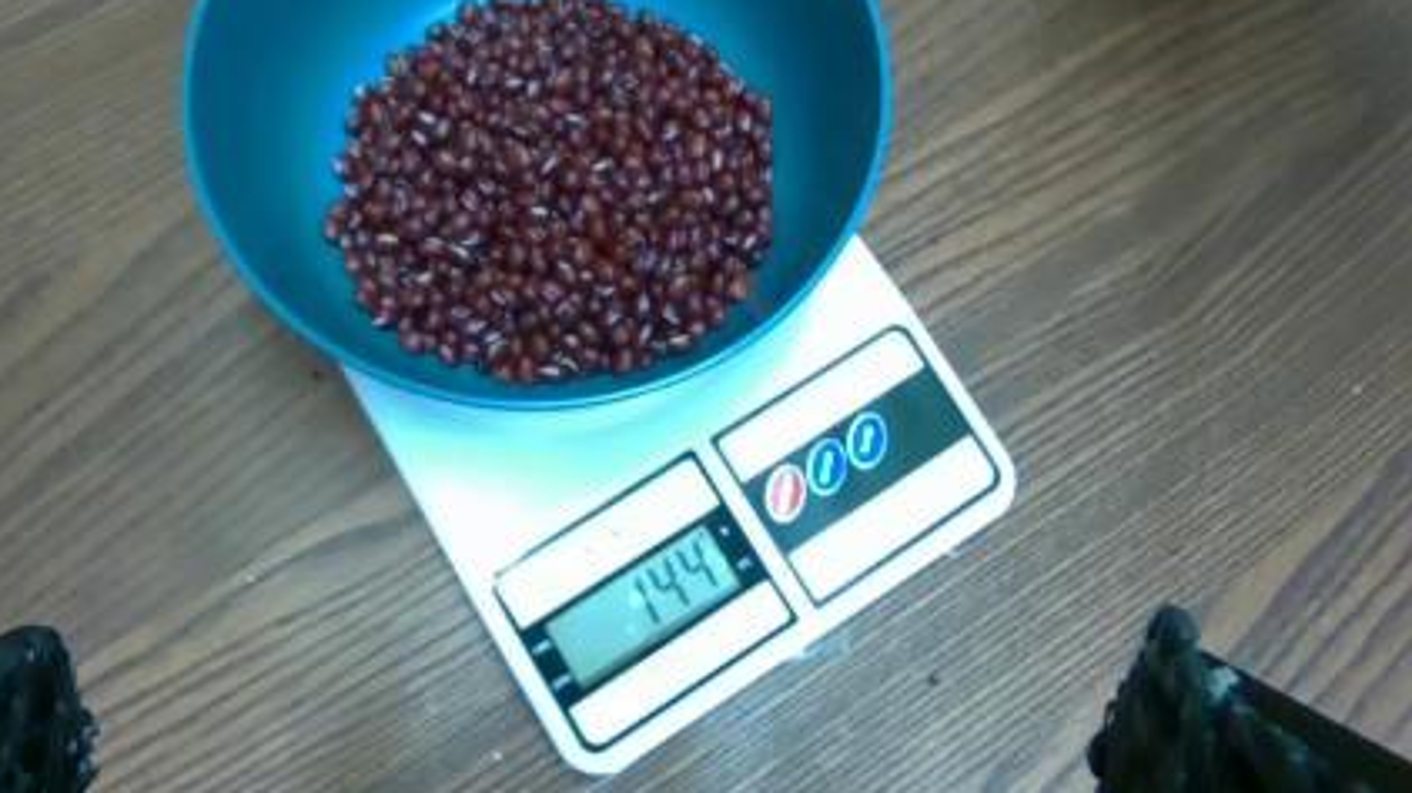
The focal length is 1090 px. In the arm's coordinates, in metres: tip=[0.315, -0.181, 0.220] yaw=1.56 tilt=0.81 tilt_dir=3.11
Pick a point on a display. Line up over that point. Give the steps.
Display: at (637, 607)
Where the gripper would land: (599, 702)
Error right in the image ~ 0.011 m
Error up in the image ~ 0.026 m
Image right, in the arm's axes = (cos(yaw), sin(yaw)) = (cos(1.56), sin(1.56)) = (0.011, 1.000)
Image up, in the arm's axes = (-sin(yaw), cos(yaw)) = (-1.000, 0.011)
Move = error right * image right + error up * image up = 0.011 * (0.011, 1.000) + 0.026 * (-1.000, 0.011) = (-0.026, 0.011) m
New position = tip + move = (0.315, -0.181) + (-0.026, 0.011) = (0.289, -0.170) m
Distance to move = sqrt((-0.026)**2 + 0.011**2) = 0.028 m
Lined up to begin with (within 0.02 m)? 0.028 >= 0.02, so no
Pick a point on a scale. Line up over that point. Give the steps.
Scale: at (674, 523)
Where the gripper would land: (599, 702)
Error right in the image ~ 0.021 m
Error up in the image ~ 0.048 m
Image right, in the arm's axes = (cos(yaw), sin(yaw)) = (cos(1.56), sin(1.56)) = (0.011, 1.000)
Image up, in the arm's axes = (-sin(yaw), cos(yaw)) = (-1.000, 0.011)
Move = error right * image right + error up * image up = 0.021 * (0.011, 1.000) + 0.048 * (-1.000, 0.011) = (-0.048, 0.022) m
New position = tip + move = (0.315, -0.181) + (-0.048, 0.022) = (0.267, -0.159) m
Distance to move = sqrt((-0.048)**2 + 0.022**2) = 0.053 m
Lined up to begin with (within 0.02 m)? 0.053 >= 0.02, so no
